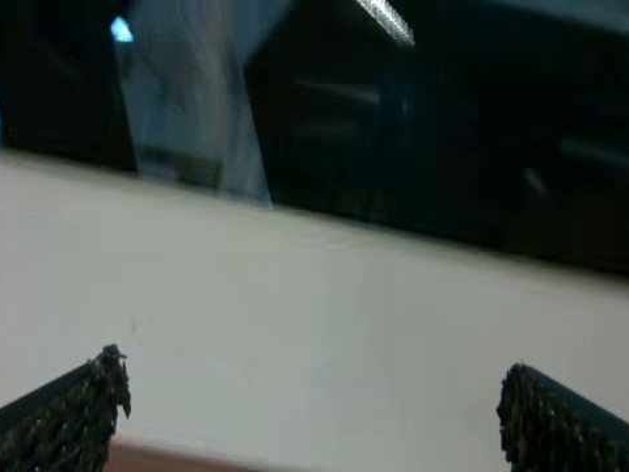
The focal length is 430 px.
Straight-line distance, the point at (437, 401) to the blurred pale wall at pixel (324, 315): 211 millimeters.
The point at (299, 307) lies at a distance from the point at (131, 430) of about 294 millimeters.
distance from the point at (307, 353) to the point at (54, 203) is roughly 422 millimeters
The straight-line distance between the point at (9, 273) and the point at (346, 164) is 518 millimeters.
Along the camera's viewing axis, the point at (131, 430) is 599 millimeters out.
